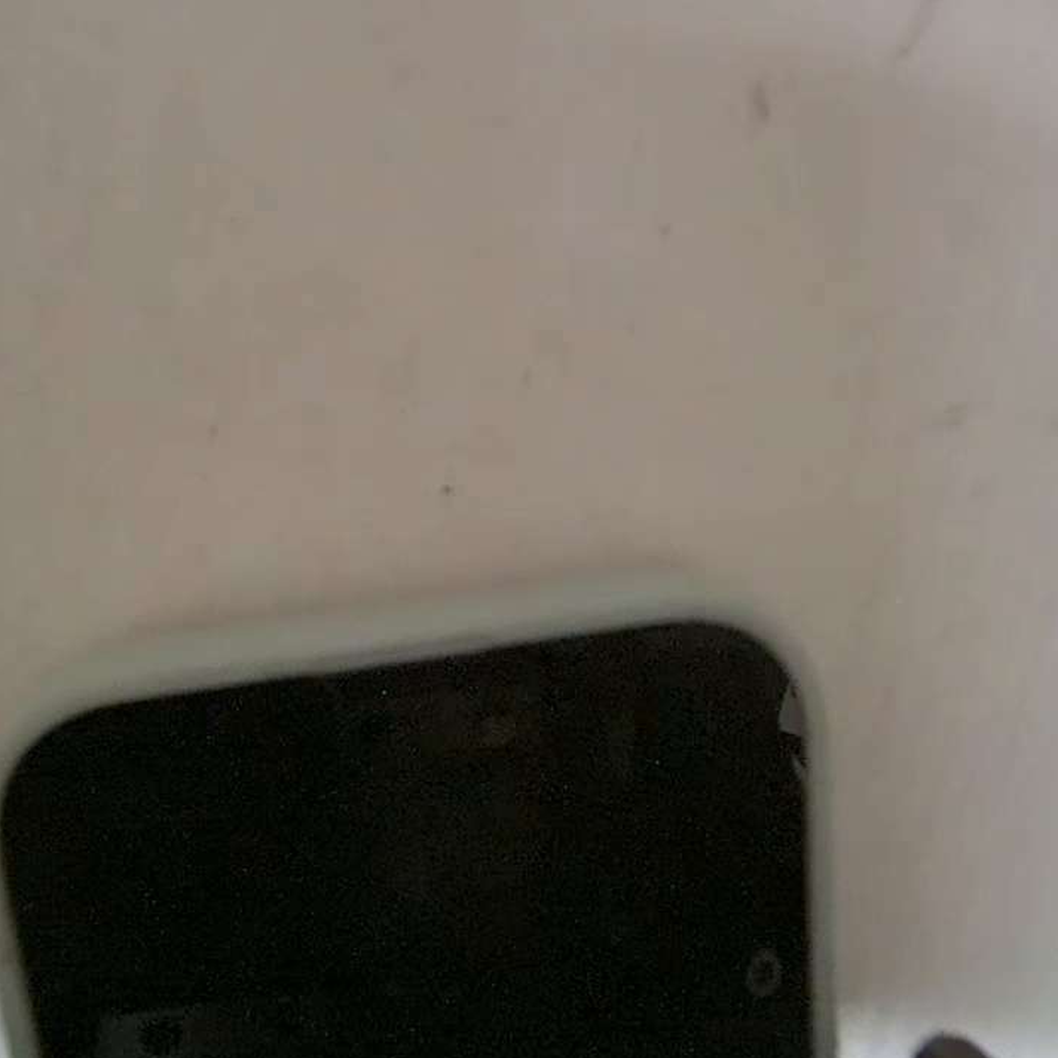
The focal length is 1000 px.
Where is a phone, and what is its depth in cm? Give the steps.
Pixel: (415, 956)
Endpoints: (18, 1052), (825, 996)
Size in pixels = √((825 − 18)² + (1052 − 996)²) = 809 px
True size ≈ 7.6 cm
Depth = focal length × true size / size in pixels = 1000 × 7.6 / 809 = 9.4 cm
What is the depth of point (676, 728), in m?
0.089
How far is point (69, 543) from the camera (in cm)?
8.9
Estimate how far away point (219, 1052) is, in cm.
9.2
